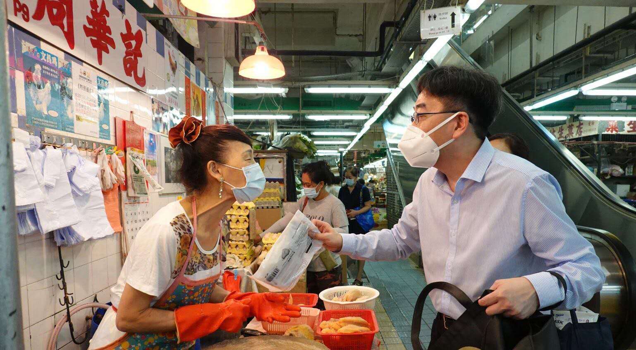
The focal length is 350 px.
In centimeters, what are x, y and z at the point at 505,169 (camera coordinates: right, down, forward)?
(81, -2, 151)

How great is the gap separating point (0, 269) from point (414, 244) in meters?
1.91

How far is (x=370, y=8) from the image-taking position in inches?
360

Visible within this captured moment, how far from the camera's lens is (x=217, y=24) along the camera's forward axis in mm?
6016

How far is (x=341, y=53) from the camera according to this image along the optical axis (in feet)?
29.2

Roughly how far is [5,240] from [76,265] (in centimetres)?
239

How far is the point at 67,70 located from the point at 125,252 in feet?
5.04

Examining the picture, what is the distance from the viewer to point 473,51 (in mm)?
11523

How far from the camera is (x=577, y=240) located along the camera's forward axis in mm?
1359

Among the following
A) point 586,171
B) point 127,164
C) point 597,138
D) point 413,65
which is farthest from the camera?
point 597,138

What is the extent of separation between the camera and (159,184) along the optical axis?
3.81 m

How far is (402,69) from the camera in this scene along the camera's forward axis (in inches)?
369

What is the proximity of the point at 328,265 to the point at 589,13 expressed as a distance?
8252 millimetres

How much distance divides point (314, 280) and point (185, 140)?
2.77 metres

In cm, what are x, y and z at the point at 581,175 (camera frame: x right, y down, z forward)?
(325, 0, 432)

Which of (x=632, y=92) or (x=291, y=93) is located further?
(x=291, y=93)

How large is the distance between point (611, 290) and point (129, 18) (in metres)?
4.94

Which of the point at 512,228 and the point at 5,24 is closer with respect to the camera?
the point at 5,24

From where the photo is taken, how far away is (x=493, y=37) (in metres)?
11.0

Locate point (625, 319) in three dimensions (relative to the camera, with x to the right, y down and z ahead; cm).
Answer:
(263, 124, 300)

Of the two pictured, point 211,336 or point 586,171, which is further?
point 586,171

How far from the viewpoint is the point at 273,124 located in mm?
13266

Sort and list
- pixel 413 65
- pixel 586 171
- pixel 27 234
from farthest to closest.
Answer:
pixel 413 65 → pixel 586 171 → pixel 27 234
